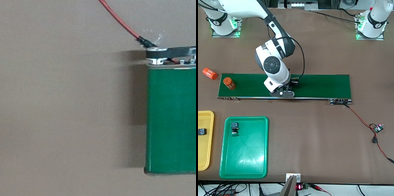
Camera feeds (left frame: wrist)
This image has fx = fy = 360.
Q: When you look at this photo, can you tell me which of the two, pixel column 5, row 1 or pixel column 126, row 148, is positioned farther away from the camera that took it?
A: Pixel column 126, row 148 is further.
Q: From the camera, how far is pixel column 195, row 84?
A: About 50.9 centimeters from the camera.
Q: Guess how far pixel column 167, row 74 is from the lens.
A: Somewhere near 50.1 centimeters.
